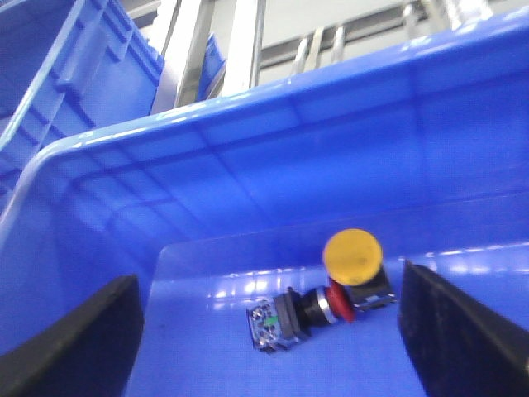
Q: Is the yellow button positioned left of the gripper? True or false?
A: False.
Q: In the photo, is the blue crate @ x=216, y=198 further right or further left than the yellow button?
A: left
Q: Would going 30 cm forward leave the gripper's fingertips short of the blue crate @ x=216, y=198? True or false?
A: False.
